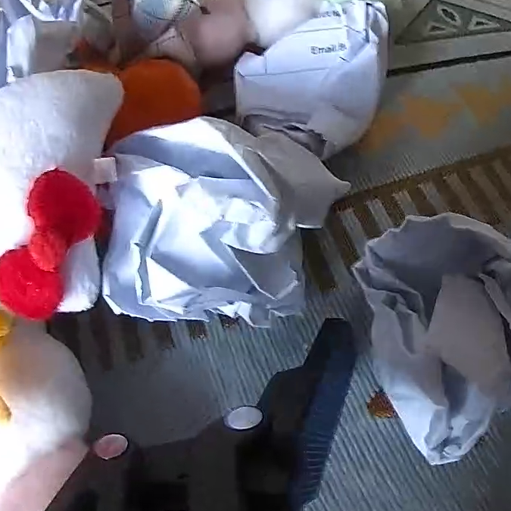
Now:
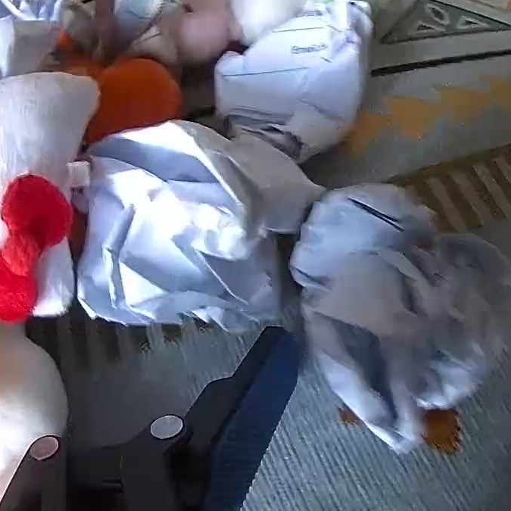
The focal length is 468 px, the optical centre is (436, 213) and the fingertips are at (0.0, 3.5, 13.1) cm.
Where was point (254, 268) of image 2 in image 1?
[282, 263]
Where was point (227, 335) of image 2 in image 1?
[252, 331]
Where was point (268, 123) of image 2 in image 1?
[289, 122]
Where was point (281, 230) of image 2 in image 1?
[308, 226]
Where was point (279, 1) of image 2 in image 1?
[296, 2]
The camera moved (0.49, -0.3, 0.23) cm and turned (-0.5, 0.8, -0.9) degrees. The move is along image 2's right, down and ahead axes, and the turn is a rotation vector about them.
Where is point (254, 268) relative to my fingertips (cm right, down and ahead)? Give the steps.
Match in image 1: (282, 263)
Lens distortion: too large to triangulate
Depth ≈ 11.2 cm
Right of the camera ≈ -4.6 cm
Down from the camera ≈ 1.4 cm
From the fingertips = (right, down, depth) - fingertips = (-4.6, 1.4, 11.2) - (0.0, 3.5, 13.1) = (-4.6, -2.1, -1.9) cm
If I closed now, would that point be between the fingertips? no
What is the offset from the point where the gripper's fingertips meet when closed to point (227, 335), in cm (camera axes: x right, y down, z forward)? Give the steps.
Match in image 1: (252, 331)
Lens distortion: too large to triangulate
Depth ≈ 12.2 cm
Right of the camera ≈ -6.0 cm
Down from the camera ≈ 3.5 cm
From the fingertips = (right, down, depth) - fingertips = (-6.0, 3.5, 12.2) - (0.0, 3.5, 13.1) = (-6.0, 0.0, -0.9) cm
If I closed now, would that point be between the fingertips? no
